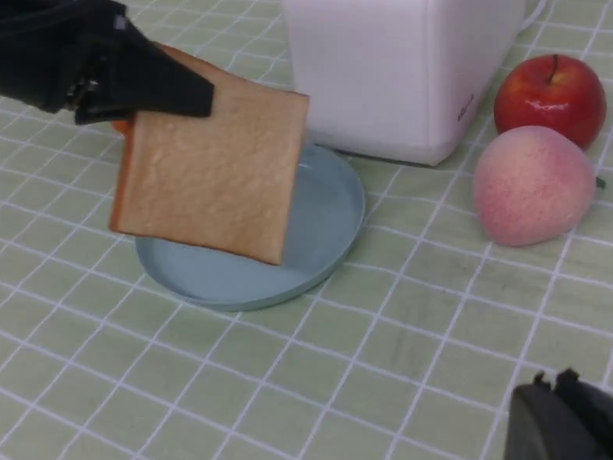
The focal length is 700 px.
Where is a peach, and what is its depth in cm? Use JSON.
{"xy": [537, 184], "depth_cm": 46.3}
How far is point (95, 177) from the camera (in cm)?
69.3
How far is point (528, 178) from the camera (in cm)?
46.4
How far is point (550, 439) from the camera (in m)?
0.09
